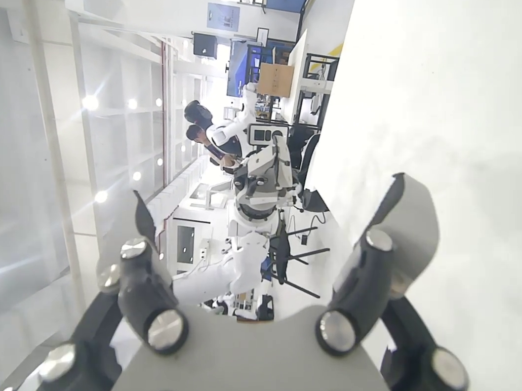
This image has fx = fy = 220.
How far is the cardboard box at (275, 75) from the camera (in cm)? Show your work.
Physical span ~ 22.6 cm
Edges: (272, 95), (277, 64)
Span in pixels = sqrt((277 - 272)**2 + (95 - 64)**2) = 31 px
Depth = focal length * physical span / span in pixels = 220 * 22.6 / 31 = 160.4 cm
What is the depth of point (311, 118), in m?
2.68
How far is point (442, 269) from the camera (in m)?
0.21
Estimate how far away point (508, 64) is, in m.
0.18
